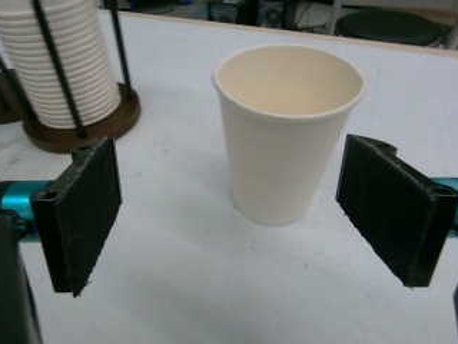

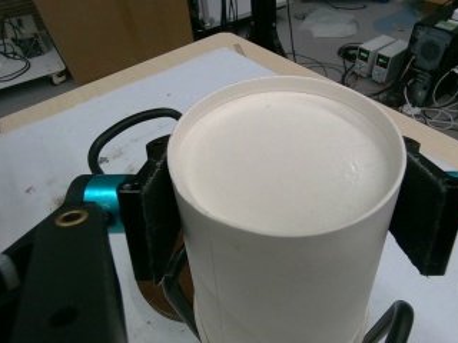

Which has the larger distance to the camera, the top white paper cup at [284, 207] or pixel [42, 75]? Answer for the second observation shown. pixel [42, 75]
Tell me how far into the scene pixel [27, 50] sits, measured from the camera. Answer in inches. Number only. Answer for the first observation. 8.2
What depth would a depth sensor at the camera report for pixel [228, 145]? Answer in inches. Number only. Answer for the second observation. 3.7
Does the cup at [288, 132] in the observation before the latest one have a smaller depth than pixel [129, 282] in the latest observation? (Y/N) Y
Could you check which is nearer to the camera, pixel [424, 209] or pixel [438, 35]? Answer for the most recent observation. pixel [424, 209]
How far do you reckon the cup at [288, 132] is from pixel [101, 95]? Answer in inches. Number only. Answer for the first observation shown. 7.2
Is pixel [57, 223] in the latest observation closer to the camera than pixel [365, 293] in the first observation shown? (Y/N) Y
